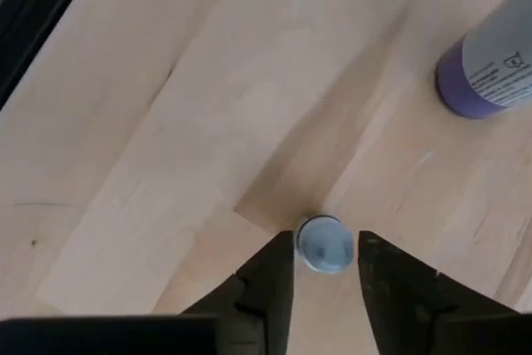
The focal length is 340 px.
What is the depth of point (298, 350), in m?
0.138
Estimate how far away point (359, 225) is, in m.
0.140
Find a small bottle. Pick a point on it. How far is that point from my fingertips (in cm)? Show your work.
Where the fingertips would meet: pixel (326, 244), depth ≈ 10.9 cm
Small bottle: pixel (324, 245), depth ≈ 10.8 cm
Forward = object depth - fingertip depth = 10.8 - 10.9 = -0.1 cm
Right of the fingertips ≈ -0.1 cm
Down from the fingertips ≈ 0.0 cm
Total distance = √(forward² + right² + down²) = √((-0.1)² + (-0.1)² + 0.0²) = 0.1 cm
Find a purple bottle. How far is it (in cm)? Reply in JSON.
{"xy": [524, 54], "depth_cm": 9.8}
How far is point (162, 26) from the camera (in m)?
0.138
